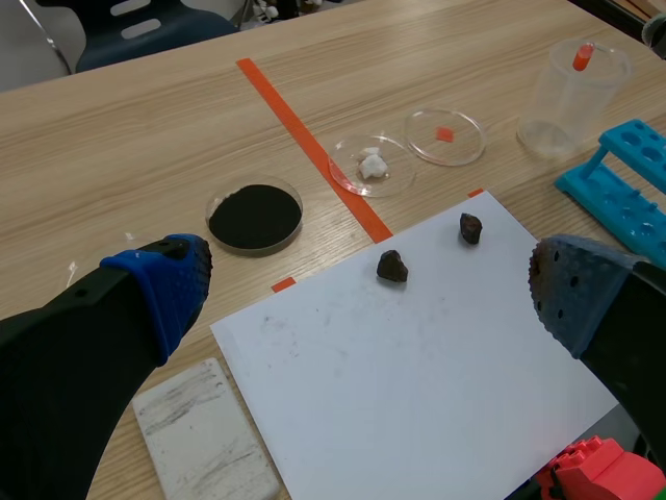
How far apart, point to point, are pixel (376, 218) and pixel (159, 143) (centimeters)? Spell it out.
Twenty-four centimetres
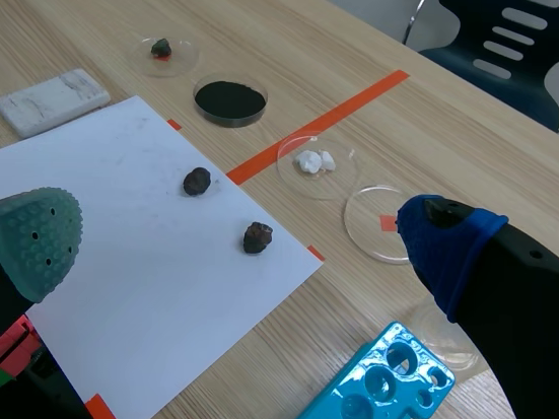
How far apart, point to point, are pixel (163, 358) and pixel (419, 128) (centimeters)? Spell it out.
Thirty-nine centimetres
